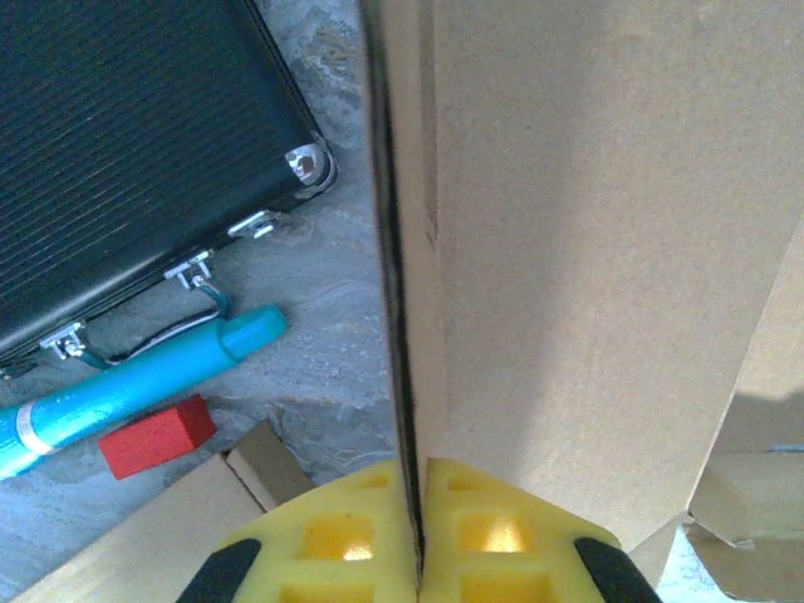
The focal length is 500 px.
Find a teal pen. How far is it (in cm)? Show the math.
Location: (138, 383)
Endpoints: (125, 362), (148, 409)
Apparent size = sqrt((148 - 125)**2 + (409 - 362)**2) = 52 px
True size ~ 3.3 cm
Distance from the camera = focal length * true size / apparent size = 500 * 3.3 / 52 = 31.7 cm
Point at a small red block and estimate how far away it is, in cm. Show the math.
Location: (157, 436)
Endpoints: (148, 416), (168, 461)
Apparent size = sqrt((168 - 148)**2 + (461 - 416)**2) = 49 px
True size ~ 3.1 cm
Distance from the camera = focal length * true size / apparent size = 500 * 3.1 / 49 = 31.6 cm
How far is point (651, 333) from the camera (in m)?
0.197
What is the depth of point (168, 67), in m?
0.239
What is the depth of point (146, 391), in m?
0.299
